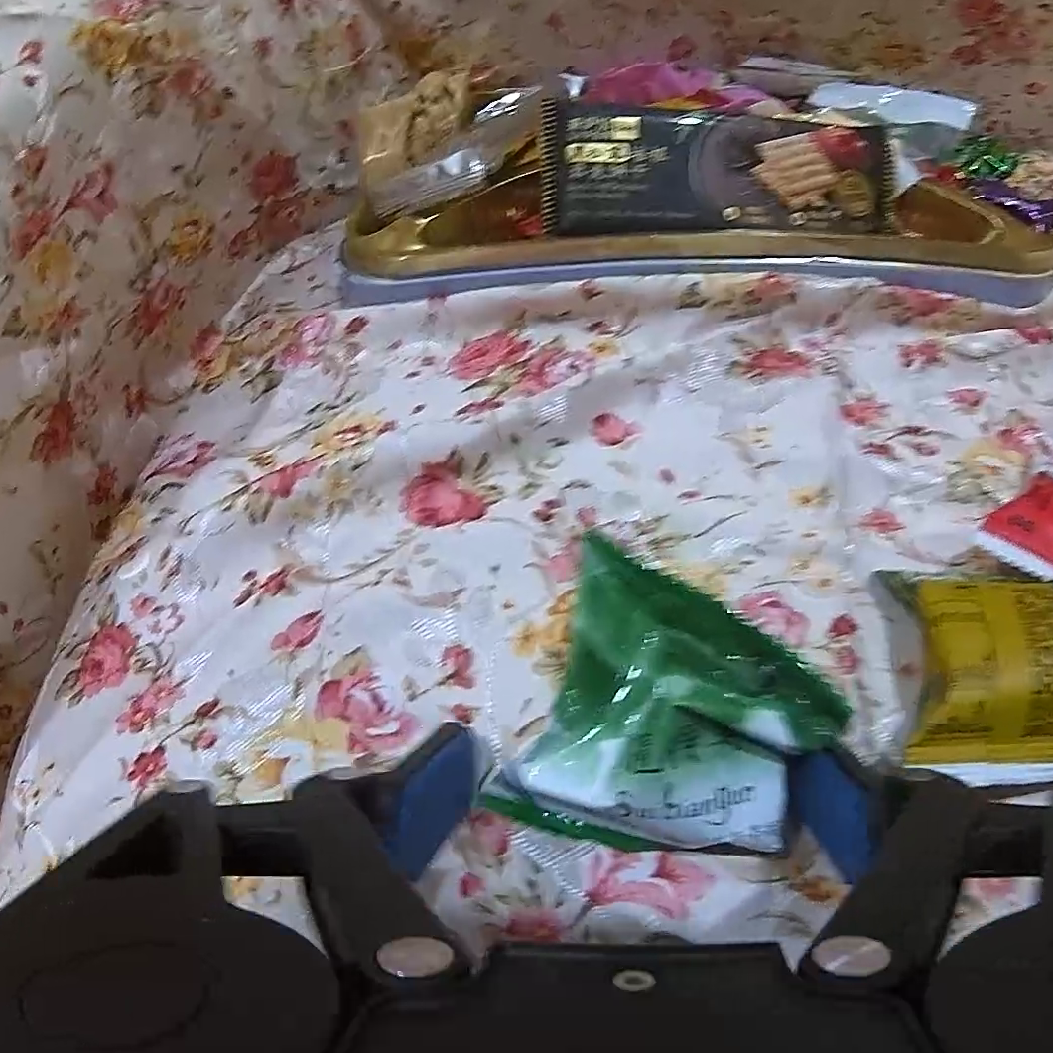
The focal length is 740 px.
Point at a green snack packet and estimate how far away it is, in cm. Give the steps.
Pixel: (681, 709)
Edge pixels: (614, 831), (726, 608)
Apparent span = sqrt((726 - 614)^2 + (831 - 608)^2) = 250 px
True span: about 4.8 cm
Depth = focal length * true span / apparent span = 740 * 4.8 / 250 = 14.2 cm
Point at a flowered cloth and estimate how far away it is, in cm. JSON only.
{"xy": [318, 512], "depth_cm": 20.2}
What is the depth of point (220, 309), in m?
0.283
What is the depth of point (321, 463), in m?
0.204
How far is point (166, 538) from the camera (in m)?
0.195
